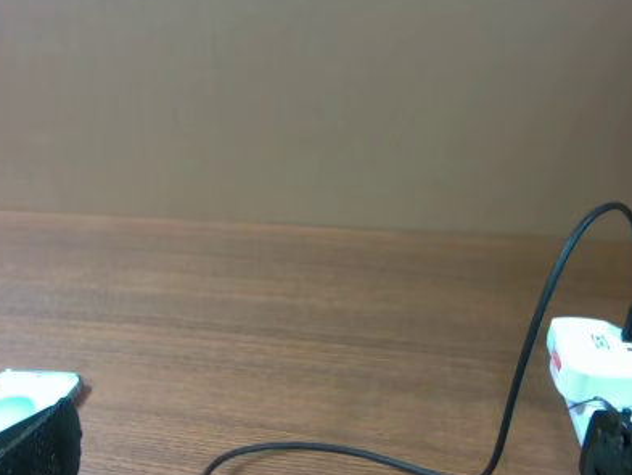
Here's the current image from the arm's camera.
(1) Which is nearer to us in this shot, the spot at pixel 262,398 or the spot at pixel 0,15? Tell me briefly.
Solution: The spot at pixel 262,398 is in front.
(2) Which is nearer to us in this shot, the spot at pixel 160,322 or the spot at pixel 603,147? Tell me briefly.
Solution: The spot at pixel 160,322 is in front.
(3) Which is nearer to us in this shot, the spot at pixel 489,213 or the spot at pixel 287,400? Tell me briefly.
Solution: The spot at pixel 287,400 is in front.
